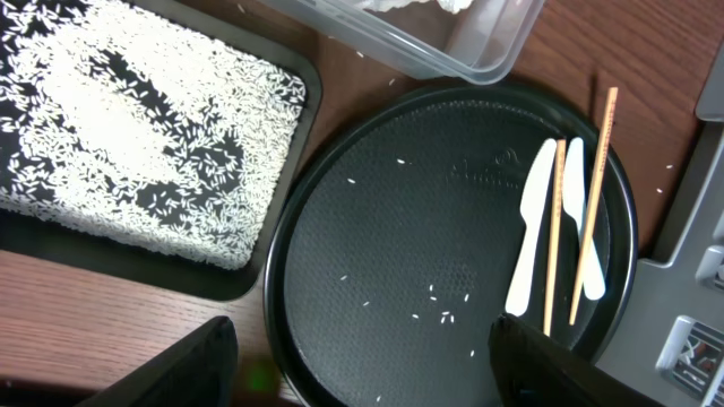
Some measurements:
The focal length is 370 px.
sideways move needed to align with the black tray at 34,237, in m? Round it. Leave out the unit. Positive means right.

-0.23

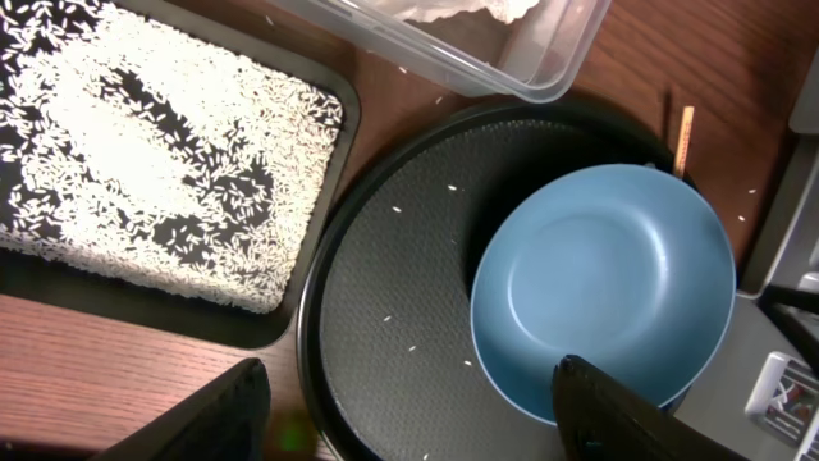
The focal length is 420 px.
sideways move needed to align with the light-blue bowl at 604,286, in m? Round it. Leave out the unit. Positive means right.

0.16

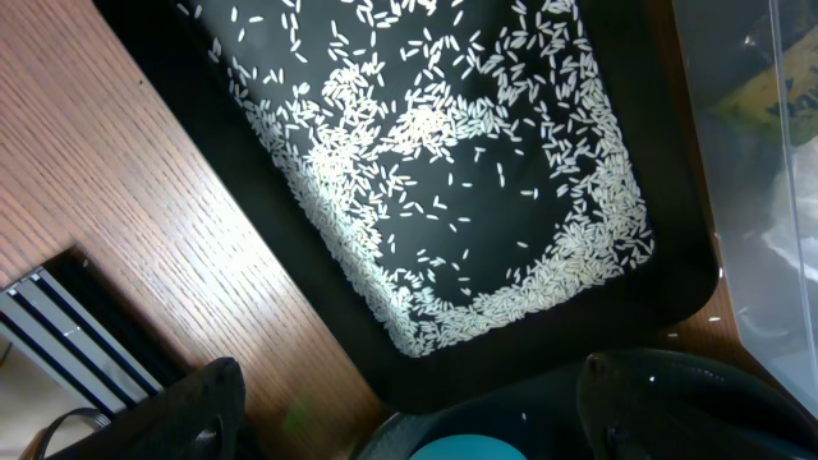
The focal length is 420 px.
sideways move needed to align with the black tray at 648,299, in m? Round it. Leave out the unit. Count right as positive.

0.13

